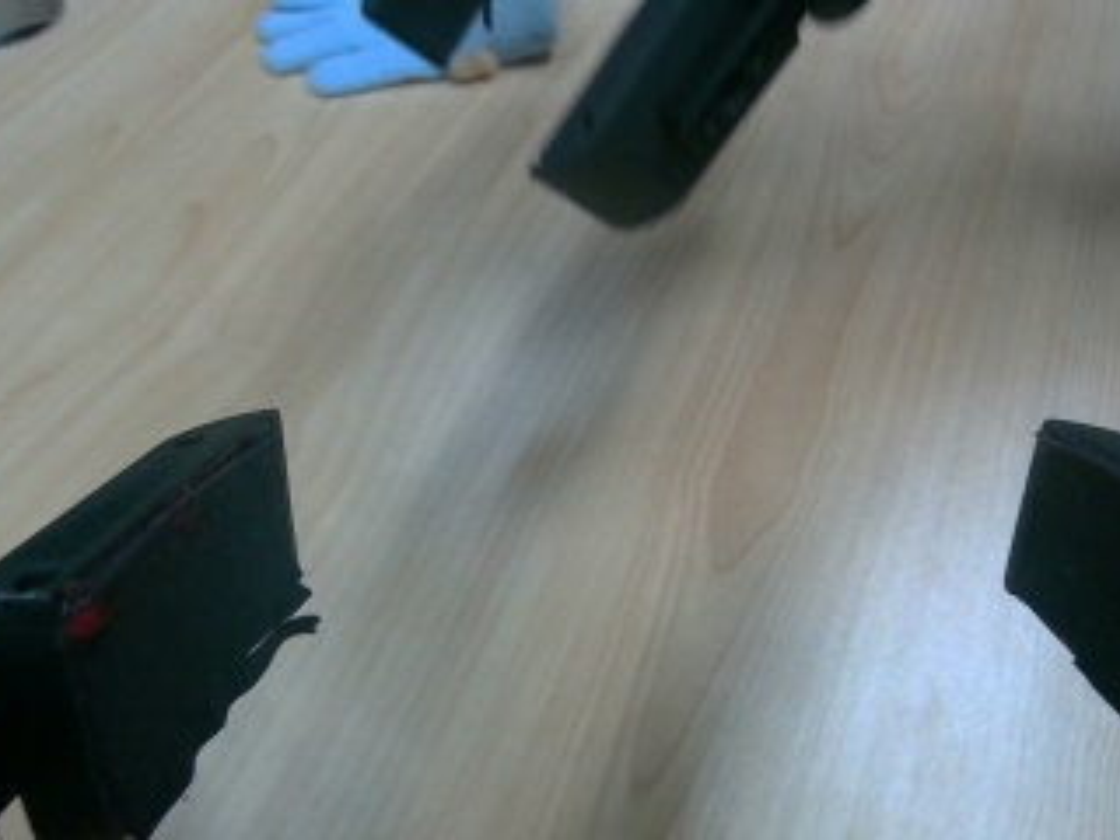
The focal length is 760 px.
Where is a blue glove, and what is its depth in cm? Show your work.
Position in the image: (320, 40)
Opposite edges: (264, 49), (547, 49)
Span in pixels = 547 − 264 = 283 px
Actual span ≈ 12.2 cm
Distance = focal length × actual span / span in pixels = 760 × 12.2 / 283 = 32.8 cm
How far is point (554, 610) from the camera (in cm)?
20.0
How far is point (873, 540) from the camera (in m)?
0.208
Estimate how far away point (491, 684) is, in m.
0.191
